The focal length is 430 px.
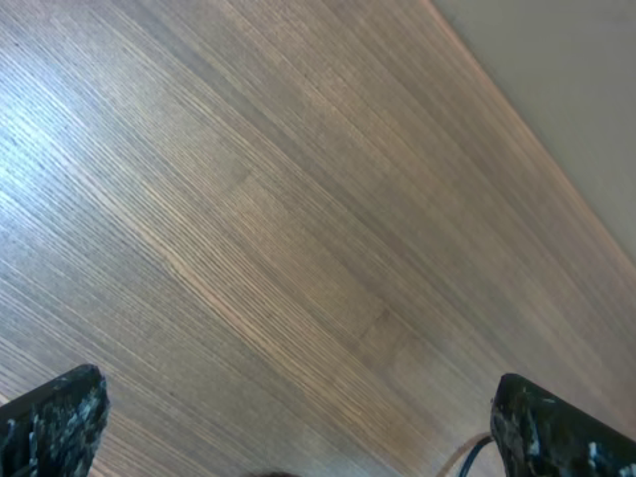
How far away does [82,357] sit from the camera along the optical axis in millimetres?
278

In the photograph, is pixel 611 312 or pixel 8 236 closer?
pixel 8 236

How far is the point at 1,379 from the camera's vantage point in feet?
0.84

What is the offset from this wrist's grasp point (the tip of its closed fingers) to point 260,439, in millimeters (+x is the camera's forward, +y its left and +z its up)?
(226, 40, -117)

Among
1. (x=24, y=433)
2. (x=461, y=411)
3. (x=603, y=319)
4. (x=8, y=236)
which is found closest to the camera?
(x=24, y=433)

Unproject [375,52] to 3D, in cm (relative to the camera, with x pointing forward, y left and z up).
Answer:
(41.6, -5.6, 18.0)

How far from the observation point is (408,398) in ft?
1.25

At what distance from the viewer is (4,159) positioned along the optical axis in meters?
0.27

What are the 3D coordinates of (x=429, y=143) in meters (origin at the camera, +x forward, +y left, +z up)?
(0.430, -0.111, 0.094)

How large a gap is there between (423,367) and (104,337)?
0.879 ft

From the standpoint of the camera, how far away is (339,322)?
1.188ft

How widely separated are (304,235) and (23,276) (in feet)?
0.66

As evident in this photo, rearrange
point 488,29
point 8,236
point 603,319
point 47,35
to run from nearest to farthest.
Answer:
point 8,236 < point 47,35 < point 488,29 < point 603,319

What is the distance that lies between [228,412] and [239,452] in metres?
0.03

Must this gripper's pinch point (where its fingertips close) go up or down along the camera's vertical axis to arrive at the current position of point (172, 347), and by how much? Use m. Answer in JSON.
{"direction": "down", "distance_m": 0.044}

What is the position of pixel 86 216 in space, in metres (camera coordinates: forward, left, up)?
(0.290, 0.159, 0.015)

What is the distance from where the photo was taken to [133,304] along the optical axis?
29.6 cm

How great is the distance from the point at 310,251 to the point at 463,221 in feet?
0.56

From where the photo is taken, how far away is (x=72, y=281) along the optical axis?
28.1cm

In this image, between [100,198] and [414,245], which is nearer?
[100,198]

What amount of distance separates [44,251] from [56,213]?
1.02 inches

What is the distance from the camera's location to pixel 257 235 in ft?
1.12

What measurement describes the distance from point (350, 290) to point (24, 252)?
24.2 cm

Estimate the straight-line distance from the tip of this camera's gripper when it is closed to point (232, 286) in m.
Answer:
0.24

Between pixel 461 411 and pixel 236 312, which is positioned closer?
pixel 236 312

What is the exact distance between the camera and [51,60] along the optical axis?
11.52 inches

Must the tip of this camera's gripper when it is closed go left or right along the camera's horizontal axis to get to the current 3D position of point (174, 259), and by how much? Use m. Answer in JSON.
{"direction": "left", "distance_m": 0.102}
